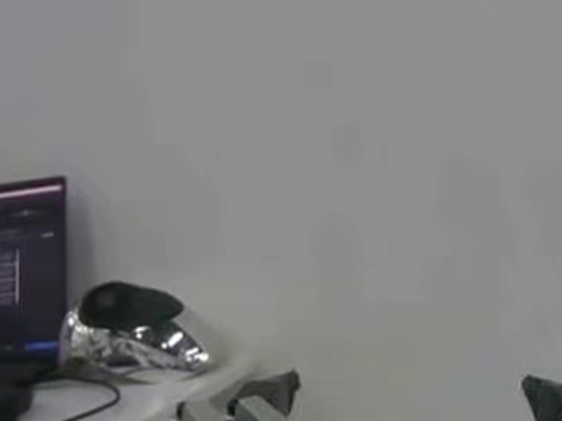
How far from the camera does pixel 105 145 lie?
81.9 centimetres

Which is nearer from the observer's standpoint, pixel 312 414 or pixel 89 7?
pixel 312 414

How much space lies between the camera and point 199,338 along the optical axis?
0.703 metres

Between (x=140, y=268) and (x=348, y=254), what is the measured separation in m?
0.286

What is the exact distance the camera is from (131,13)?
807mm

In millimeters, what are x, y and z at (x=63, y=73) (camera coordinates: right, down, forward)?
(-285, -181, 847)

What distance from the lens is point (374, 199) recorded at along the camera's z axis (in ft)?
2.198

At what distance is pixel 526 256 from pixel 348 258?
20.7cm

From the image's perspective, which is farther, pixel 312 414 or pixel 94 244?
pixel 94 244

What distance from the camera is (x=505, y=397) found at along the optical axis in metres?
0.607

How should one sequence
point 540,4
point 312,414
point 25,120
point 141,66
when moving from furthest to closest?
point 25,120
point 141,66
point 312,414
point 540,4

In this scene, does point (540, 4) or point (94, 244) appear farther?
point (94, 244)

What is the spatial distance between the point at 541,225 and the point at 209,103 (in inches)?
17.08

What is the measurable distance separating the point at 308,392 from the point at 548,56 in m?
0.483

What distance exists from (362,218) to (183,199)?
239 mm

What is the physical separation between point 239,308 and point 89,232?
0.782 ft

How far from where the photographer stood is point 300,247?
2.316 ft

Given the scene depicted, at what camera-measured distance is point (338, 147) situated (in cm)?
68.9

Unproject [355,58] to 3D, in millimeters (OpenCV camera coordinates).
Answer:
(90, -180, 684)

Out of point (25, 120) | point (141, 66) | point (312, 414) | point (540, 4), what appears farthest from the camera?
point (25, 120)

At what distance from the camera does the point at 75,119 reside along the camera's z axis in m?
0.838

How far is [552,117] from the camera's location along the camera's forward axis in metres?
0.592

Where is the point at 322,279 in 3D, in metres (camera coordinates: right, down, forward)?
(0.052, 0.083, 0.694)
